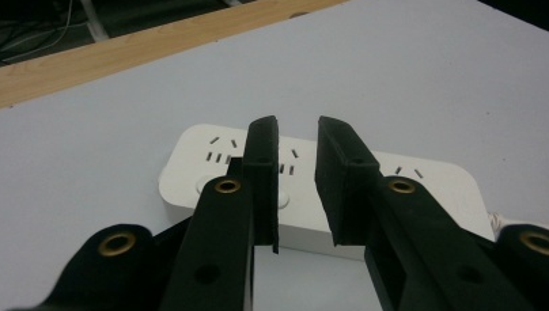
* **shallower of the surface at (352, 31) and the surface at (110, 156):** surface at (110, 156)
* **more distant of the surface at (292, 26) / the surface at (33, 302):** surface at (292, 26)
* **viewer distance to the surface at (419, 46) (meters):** 0.36
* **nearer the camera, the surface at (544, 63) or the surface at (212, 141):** surface at (212, 141)
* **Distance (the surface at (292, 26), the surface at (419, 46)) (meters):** 0.16
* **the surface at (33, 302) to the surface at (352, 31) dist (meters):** 0.39
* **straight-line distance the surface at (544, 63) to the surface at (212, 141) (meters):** 0.41
